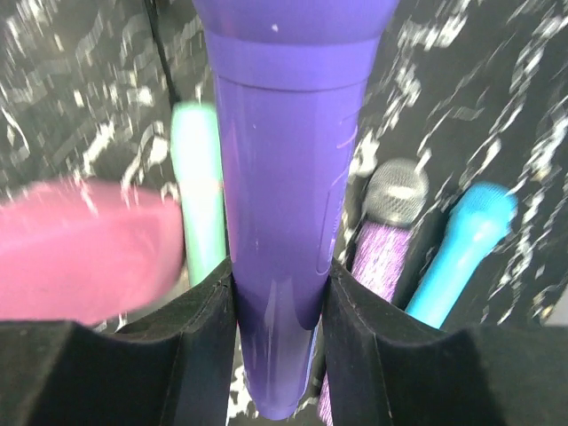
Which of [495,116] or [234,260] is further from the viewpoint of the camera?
[495,116]

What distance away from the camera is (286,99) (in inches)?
2.53

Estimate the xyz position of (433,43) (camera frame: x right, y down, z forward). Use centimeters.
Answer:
(14.3, -16.6, 33.2)

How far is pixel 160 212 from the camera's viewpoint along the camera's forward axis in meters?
0.26

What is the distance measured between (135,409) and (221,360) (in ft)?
0.16

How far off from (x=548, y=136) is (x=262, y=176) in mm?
394

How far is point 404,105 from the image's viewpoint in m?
0.33

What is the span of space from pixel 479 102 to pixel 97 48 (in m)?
0.36

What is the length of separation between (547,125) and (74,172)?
45.7 cm

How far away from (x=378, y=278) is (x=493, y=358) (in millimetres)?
278

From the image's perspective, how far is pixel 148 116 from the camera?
1.006 feet

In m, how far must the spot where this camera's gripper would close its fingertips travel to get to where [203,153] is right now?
0.16

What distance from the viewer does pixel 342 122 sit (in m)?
0.07

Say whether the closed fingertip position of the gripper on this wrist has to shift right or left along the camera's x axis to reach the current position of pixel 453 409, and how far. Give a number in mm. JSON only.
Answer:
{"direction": "right", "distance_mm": 20}

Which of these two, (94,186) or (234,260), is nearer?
(234,260)

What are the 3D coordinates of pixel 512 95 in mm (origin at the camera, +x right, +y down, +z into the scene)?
(228, -121, 344)

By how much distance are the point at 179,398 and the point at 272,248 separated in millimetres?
42

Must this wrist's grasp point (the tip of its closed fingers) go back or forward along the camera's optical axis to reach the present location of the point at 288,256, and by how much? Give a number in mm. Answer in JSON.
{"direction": "back", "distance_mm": 56}

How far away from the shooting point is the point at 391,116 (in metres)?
0.33

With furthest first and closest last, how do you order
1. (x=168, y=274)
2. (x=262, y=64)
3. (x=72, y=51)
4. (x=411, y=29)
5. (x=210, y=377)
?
(x=411, y=29) → (x=72, y=51) → (x=168, y=274) → (x=210, y=377) → (x=262, y=64)

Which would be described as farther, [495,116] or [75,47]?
[495,116]

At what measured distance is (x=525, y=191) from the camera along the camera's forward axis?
0.35 meters

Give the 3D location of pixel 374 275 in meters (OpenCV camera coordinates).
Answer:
(0.078, 0.051, 0.300)

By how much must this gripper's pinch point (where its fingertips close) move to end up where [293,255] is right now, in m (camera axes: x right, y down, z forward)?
(0.004, -0.009, -0.056)

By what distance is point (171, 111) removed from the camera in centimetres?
30.9

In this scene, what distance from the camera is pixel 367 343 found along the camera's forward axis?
0.06m

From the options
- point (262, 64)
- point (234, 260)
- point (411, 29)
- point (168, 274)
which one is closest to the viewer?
point (262, 64)
